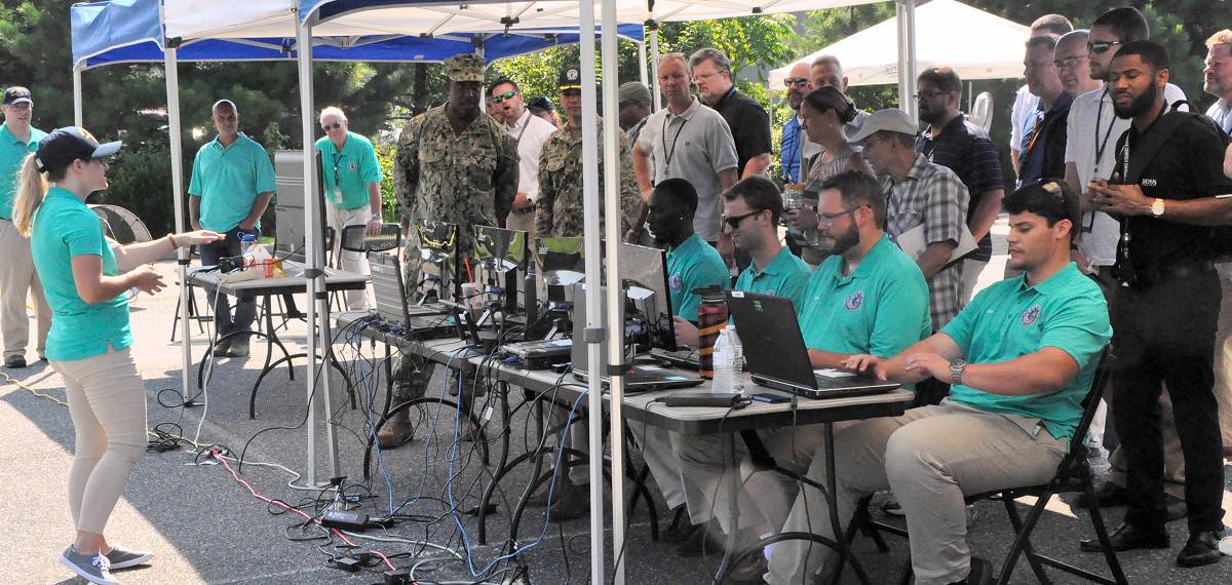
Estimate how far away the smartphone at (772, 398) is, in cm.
377.7
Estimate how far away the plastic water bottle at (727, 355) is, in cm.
394.5
